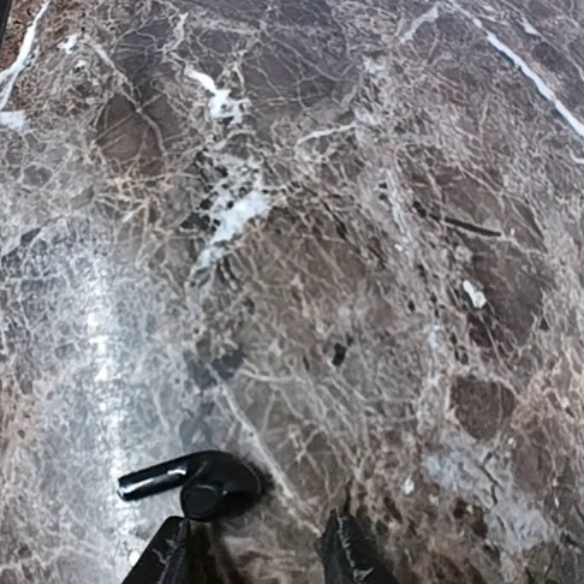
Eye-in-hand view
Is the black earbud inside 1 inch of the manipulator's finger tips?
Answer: yes
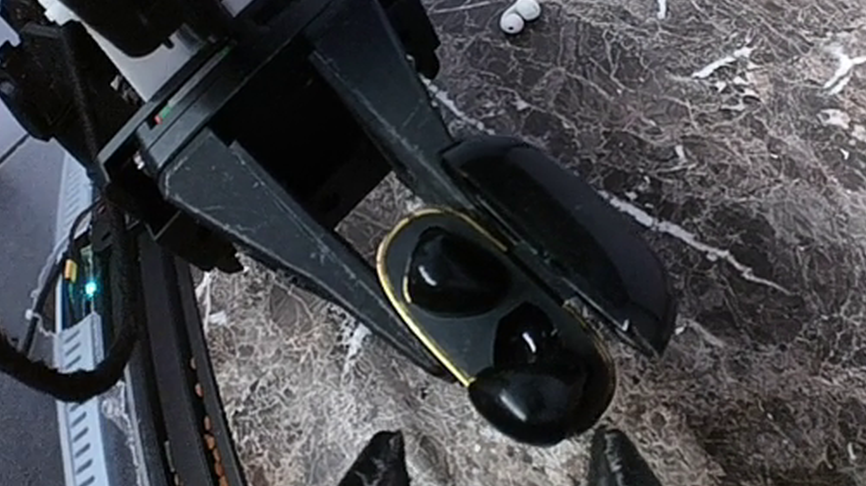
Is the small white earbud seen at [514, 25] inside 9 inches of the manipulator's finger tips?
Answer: no
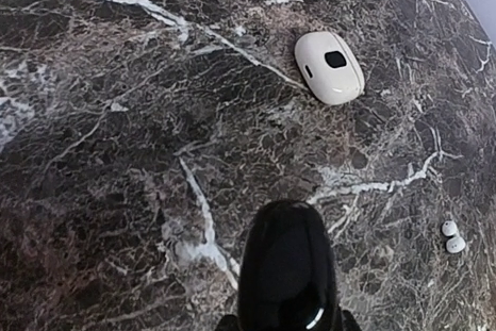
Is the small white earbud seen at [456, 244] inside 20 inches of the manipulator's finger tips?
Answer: yes
